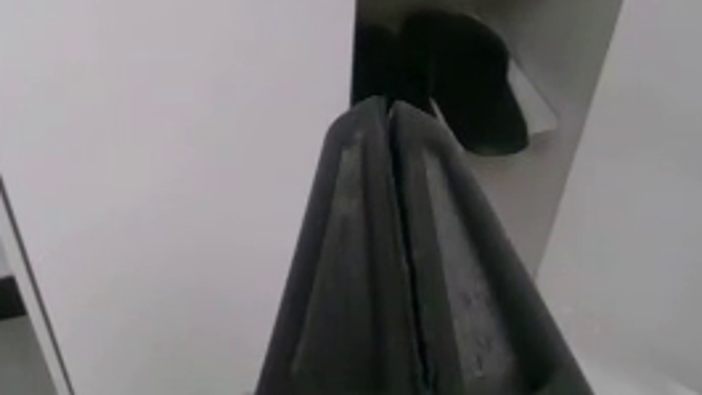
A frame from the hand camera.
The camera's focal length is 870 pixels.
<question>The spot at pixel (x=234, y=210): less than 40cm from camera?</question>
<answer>No</answer>
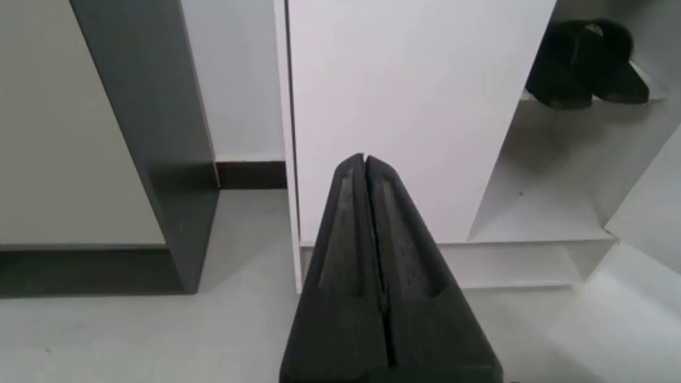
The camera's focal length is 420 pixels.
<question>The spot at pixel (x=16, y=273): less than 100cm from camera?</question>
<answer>Yes</answer>
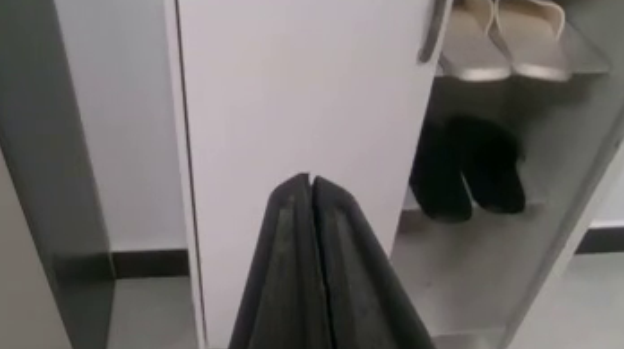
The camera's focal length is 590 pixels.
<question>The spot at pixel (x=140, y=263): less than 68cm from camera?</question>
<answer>No</answer>
